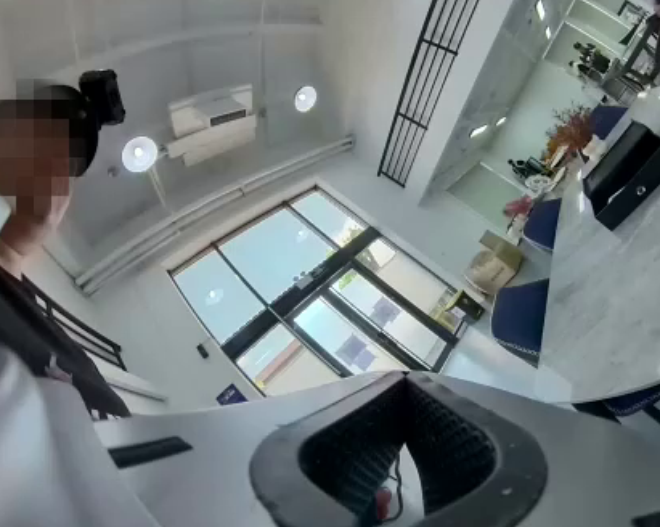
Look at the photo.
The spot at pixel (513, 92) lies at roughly 11.6 ft from the camera.
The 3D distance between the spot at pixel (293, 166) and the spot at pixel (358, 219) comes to 5.9 ft.
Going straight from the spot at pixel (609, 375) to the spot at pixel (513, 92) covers 20.4 ft.
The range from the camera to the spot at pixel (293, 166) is 16.7 ft.
